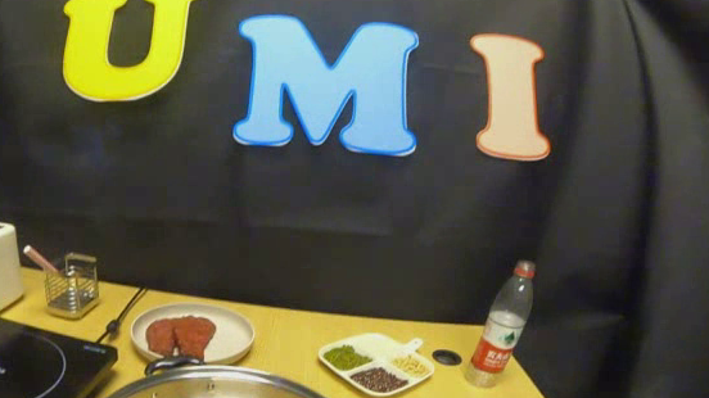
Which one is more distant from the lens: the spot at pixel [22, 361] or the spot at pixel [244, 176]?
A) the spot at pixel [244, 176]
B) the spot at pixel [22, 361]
A)
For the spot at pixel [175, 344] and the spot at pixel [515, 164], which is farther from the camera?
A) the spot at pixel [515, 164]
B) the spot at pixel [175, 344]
A)
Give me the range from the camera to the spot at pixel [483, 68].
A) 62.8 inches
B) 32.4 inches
B)
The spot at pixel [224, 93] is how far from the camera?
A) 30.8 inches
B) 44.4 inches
A)
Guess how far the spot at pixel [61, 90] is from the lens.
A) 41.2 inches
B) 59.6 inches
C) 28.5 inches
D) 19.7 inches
C)
